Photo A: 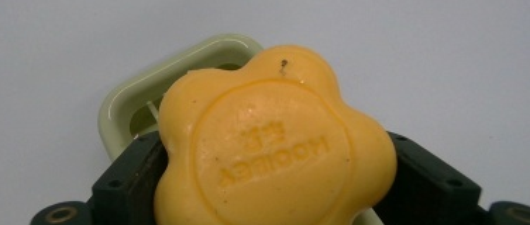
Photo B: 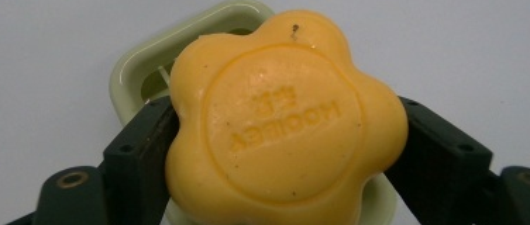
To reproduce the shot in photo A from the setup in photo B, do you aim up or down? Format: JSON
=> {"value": "up"}
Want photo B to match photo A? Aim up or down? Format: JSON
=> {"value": "up"}
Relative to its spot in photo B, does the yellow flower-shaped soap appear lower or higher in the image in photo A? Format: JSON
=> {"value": "lower"}
